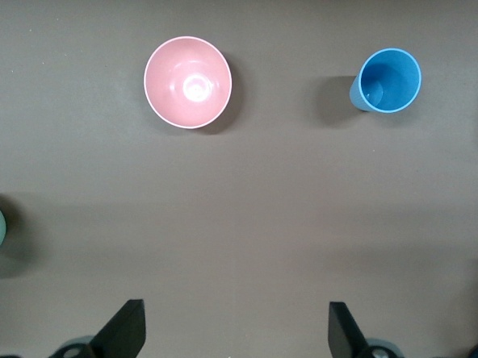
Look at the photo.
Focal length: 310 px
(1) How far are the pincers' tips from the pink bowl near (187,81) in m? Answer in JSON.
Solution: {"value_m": 0.445}
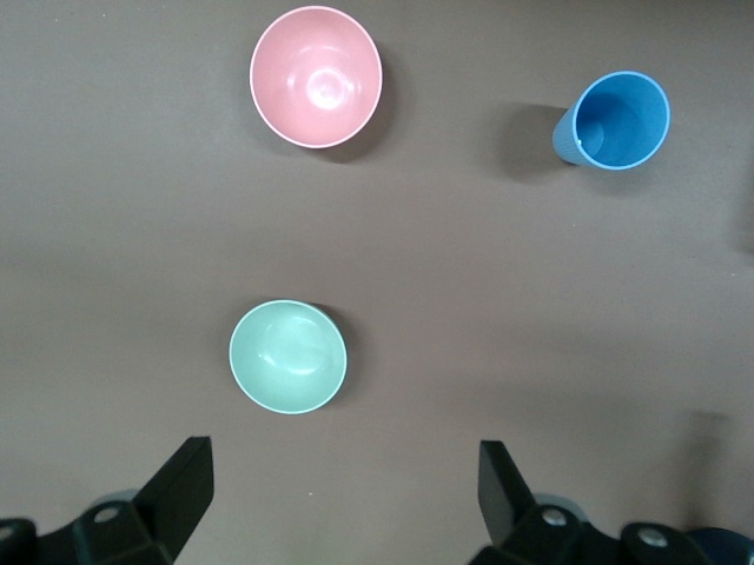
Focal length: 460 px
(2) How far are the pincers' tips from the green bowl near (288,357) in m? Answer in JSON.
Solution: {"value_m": 0.413}
